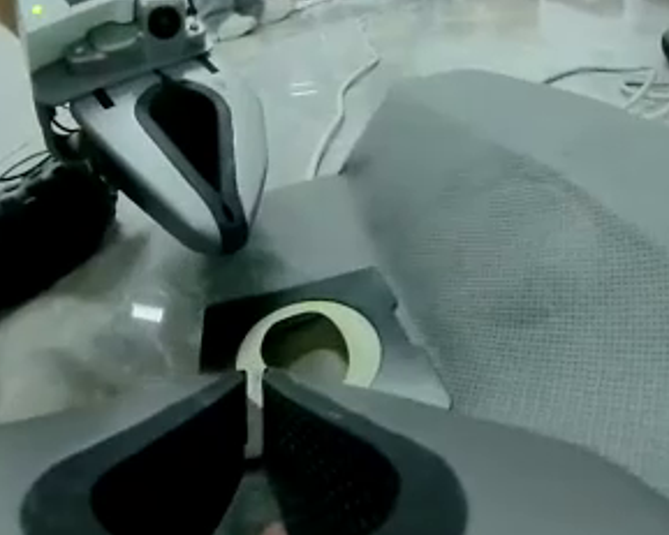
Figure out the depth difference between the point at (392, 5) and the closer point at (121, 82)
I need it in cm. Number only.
82.5
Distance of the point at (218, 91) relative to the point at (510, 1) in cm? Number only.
110.3
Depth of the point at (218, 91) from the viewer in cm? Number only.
15.8
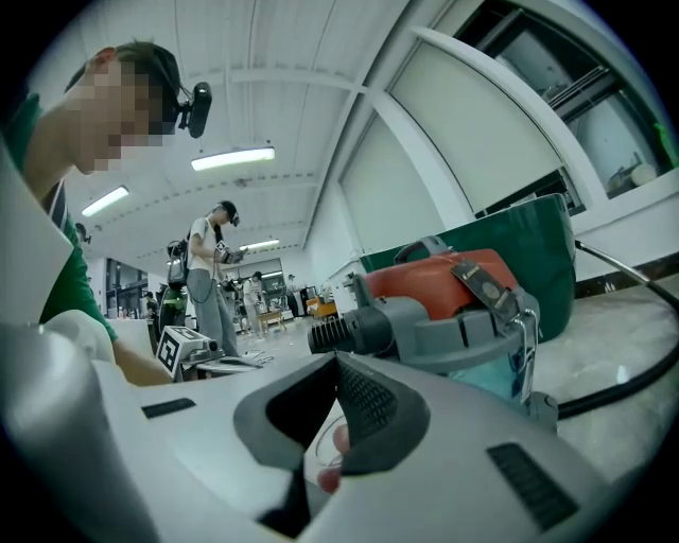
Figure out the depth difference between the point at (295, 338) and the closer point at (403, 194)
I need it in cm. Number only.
46.8
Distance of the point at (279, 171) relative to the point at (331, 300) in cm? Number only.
253.8
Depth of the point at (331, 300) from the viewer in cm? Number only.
282.1
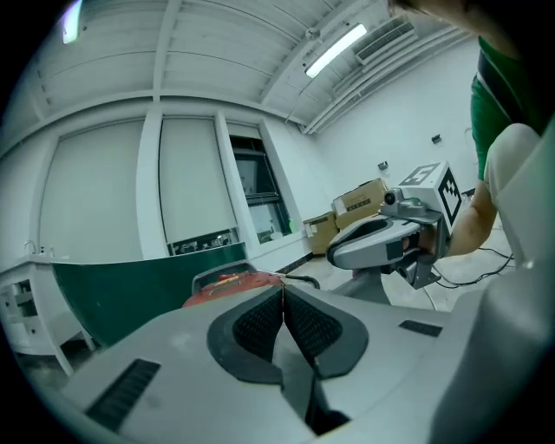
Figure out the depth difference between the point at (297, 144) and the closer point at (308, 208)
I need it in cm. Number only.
38.0
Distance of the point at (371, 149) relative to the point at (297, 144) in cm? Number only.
144.4
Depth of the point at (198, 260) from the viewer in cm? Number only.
53.0
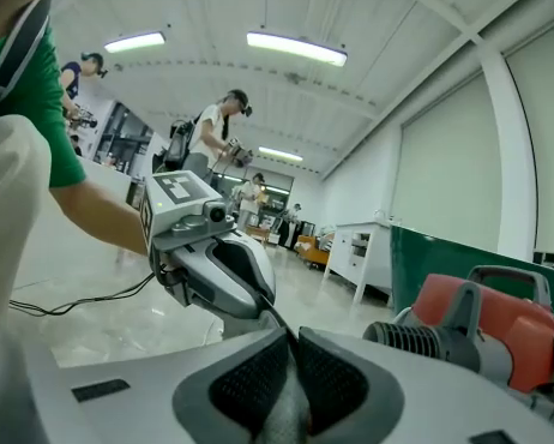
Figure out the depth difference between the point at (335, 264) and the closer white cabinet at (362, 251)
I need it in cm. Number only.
50.1
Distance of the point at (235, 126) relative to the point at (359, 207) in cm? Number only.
369.8
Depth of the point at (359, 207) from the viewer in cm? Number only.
281.6
